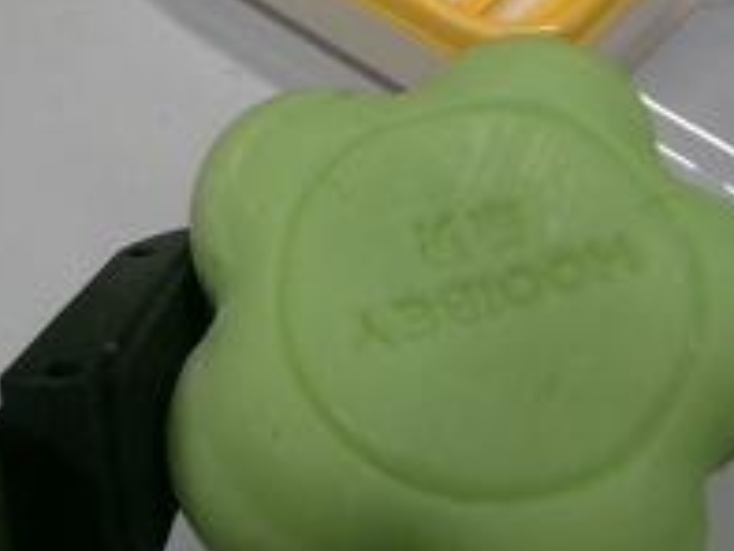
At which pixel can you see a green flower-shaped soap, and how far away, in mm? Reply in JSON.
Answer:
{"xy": [482, 374], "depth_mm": 66}

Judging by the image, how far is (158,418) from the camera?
7.8 centimetres

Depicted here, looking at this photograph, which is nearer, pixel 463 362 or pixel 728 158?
pixel 463 362

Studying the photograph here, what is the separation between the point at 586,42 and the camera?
0.582 ft

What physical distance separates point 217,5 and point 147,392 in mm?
178

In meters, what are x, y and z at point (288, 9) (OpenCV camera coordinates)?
(-0.020, -0.069, 0.210)

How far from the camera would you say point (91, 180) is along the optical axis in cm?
19.9

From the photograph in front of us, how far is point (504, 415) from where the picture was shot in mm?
65

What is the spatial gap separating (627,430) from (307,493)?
26 millimetres

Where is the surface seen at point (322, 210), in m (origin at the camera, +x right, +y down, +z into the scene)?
(-0.004, -0.006, 0.072)

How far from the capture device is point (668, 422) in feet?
0.213

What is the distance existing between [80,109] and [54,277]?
5.0 cm

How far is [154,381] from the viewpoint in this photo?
7.6 cm

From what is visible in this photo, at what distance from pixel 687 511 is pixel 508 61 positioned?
0.044 m

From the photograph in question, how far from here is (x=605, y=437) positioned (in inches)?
2.53

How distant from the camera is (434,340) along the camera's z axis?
2.64 inches

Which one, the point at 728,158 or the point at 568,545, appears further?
the point at 728,158

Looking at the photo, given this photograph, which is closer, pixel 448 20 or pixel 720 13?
pixel 448 20
